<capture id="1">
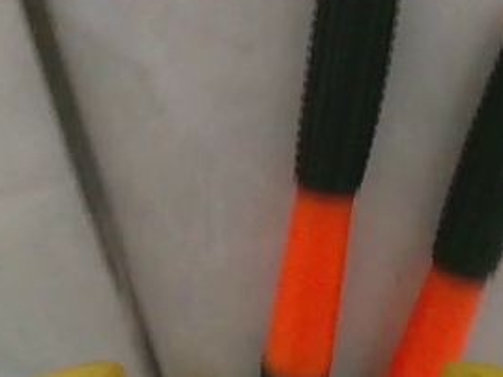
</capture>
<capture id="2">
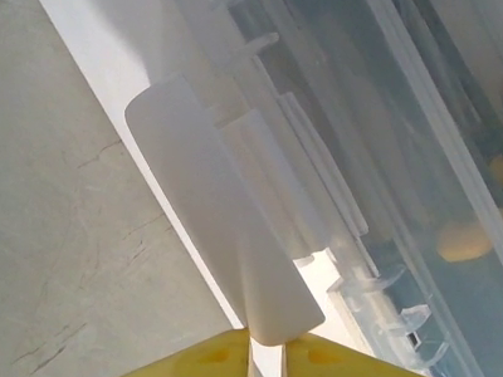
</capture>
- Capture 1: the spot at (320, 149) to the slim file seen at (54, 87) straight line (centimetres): 4.6
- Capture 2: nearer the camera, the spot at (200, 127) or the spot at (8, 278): spot at (200, 127)
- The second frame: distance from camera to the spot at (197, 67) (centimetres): 10.6
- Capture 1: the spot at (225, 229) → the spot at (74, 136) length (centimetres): 3.1
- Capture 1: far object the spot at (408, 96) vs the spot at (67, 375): spot at (408, 96)
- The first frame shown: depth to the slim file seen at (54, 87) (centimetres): 12.5
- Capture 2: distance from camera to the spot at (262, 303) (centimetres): 8.9
